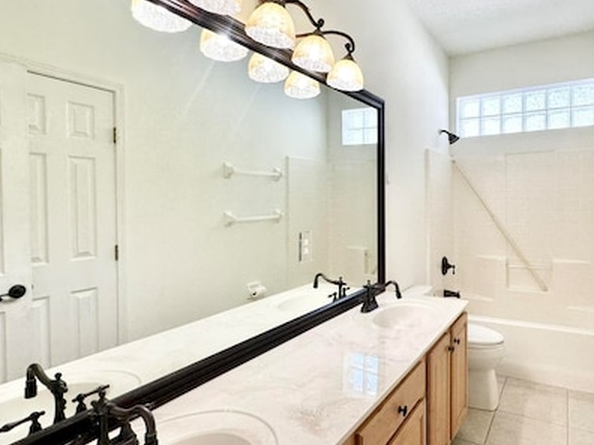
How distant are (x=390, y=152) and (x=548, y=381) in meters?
2.10

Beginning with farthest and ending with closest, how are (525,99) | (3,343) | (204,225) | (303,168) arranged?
(525,99), (303,168), (204,225), (3,343)

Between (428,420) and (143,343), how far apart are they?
1.13 metres

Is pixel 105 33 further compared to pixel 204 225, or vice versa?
pixel 204 225

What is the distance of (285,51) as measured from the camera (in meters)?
1.62

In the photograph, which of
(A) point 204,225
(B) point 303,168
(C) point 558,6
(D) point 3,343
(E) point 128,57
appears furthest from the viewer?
(C) point 558,6

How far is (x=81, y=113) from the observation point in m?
1.06

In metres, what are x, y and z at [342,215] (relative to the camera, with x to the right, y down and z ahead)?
(0.27, -0.04, 2.06)

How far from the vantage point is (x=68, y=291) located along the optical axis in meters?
1.07

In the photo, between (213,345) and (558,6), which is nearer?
(213,345)

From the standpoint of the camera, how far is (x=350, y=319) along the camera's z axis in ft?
6.12

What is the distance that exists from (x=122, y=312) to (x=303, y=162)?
0.98 meters

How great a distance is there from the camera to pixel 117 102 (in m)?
1.14

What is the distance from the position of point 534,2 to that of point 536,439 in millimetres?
2884

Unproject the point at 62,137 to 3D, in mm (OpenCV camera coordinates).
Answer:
(-549, -210, 1027)

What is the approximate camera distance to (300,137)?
1.78 meters

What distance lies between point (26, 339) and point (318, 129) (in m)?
1.35

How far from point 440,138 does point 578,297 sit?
1.83 metres

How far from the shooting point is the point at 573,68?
2834 millimetres

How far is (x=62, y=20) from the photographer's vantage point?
40.4 inches

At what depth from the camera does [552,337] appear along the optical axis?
255cm

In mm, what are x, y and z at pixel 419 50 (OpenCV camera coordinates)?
(974, -1358, 2806)
